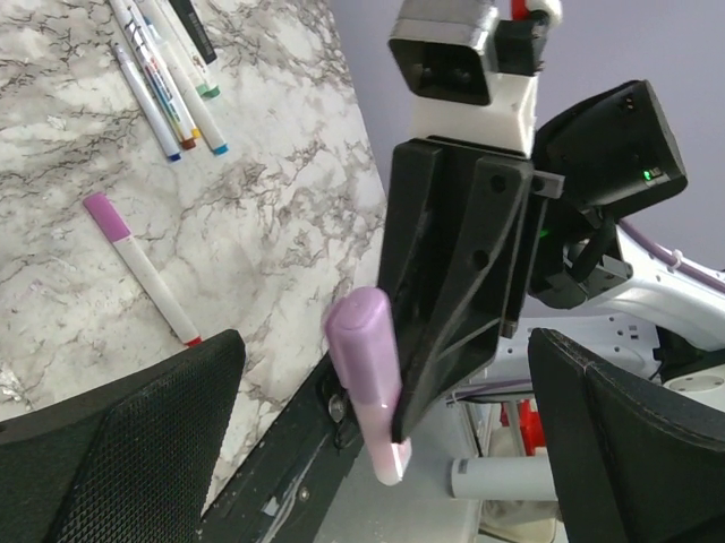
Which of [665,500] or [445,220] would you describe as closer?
[665,500]

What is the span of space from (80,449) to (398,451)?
14.6 centimetres

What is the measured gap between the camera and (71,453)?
0.076m

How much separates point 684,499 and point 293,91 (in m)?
0.577

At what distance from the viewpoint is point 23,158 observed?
0.289 meters

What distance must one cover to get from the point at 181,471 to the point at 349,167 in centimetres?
59.4

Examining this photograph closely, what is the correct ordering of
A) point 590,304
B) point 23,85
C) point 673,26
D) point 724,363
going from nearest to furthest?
point 23,85
point 590,304
point 724,363
point 673,26

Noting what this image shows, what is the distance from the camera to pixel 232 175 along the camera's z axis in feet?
1.483

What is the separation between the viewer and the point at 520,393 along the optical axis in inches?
29.19

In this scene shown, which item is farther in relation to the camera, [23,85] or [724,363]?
[724,363]

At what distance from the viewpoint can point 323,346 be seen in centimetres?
54.6

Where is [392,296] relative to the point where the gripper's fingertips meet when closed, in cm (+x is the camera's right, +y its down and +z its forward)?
(0.6, -0.9, 6.5)

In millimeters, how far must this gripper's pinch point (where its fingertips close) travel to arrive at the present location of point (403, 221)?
84

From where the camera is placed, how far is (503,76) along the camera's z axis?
210mm

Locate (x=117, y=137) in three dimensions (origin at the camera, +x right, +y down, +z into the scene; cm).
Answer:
(-16.4, -9.0, 34.7)

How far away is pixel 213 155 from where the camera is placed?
0.431 m

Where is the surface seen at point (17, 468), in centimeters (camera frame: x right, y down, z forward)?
(-4.4, 2.5, 6.6)

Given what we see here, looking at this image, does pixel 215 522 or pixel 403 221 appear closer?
pixel 403 221

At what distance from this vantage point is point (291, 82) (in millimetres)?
570

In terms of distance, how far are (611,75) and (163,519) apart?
724 mm

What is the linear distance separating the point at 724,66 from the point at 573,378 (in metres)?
0.697

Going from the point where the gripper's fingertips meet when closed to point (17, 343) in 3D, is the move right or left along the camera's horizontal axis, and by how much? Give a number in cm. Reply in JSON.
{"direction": "left", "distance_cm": 18.6}

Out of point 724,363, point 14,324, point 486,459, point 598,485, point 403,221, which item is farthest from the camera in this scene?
point 486,459

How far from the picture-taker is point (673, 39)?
0.593m

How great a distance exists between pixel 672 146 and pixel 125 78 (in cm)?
35.8

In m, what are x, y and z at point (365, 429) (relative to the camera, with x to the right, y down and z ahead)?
(0.001, 0.062, 0.192)

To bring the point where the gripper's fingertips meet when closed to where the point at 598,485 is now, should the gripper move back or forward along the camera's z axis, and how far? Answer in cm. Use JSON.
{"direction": "back", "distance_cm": 5.6}
